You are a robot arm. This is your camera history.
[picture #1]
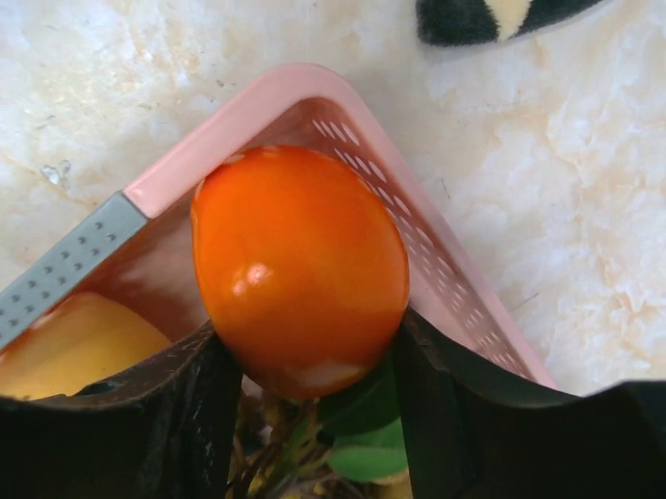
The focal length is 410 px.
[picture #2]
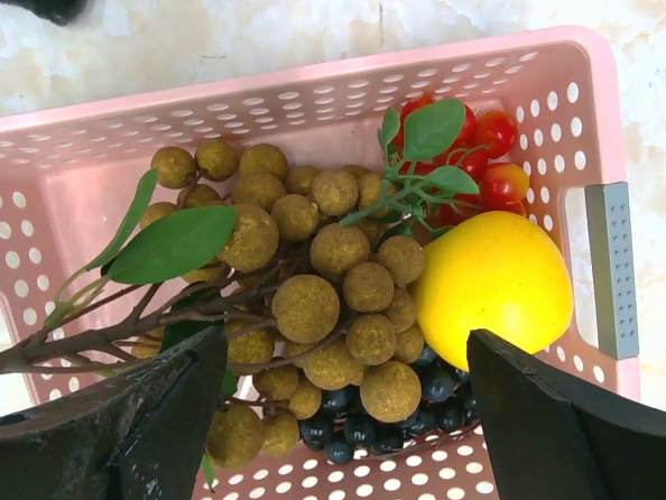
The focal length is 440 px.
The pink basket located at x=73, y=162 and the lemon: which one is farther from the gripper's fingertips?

the pink basket

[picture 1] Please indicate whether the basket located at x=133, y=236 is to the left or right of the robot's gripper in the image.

left

